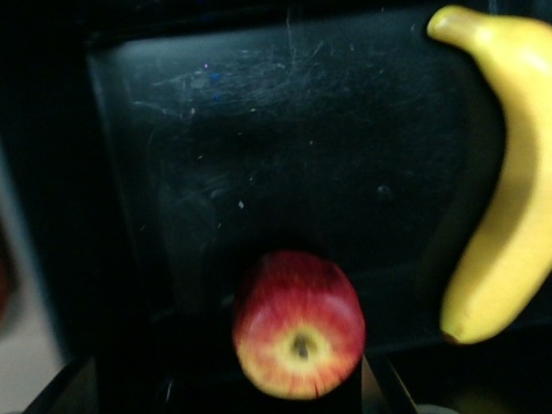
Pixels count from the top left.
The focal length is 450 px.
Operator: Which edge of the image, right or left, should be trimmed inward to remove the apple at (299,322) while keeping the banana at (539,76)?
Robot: left
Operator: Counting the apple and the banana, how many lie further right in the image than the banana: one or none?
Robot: none
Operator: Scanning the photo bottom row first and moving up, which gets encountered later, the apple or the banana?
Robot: the banana
